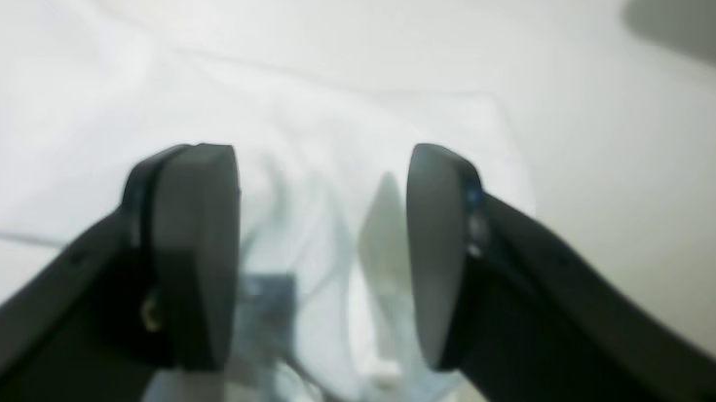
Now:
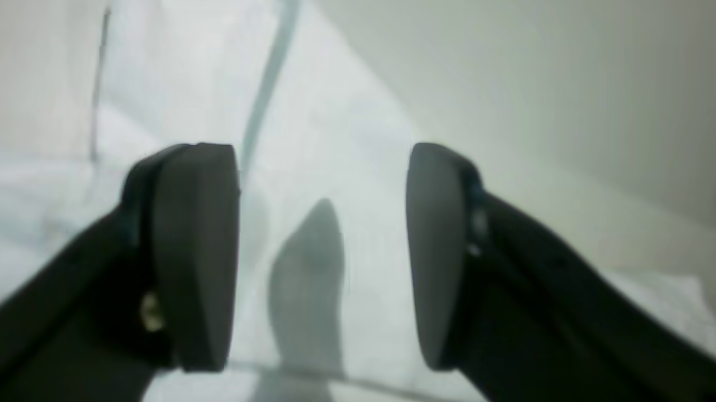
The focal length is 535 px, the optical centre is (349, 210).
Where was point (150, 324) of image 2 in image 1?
on the gripper
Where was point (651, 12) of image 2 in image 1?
out of view
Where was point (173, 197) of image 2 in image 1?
on the gripper
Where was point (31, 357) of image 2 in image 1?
on the gripper
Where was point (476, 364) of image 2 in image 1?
on the gripper
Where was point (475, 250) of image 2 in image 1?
on the gripper
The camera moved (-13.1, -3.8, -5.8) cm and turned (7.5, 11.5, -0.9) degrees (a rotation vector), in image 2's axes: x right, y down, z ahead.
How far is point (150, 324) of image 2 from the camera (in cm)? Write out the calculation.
Match in image 1: it moves with the camera, so can't triangulate
Depth by eye ≈ 8.7 cm
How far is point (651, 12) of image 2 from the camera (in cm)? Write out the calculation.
Match in image 1: out of view, so can't triangulate
Depth by eye ≈ 24.3 cm
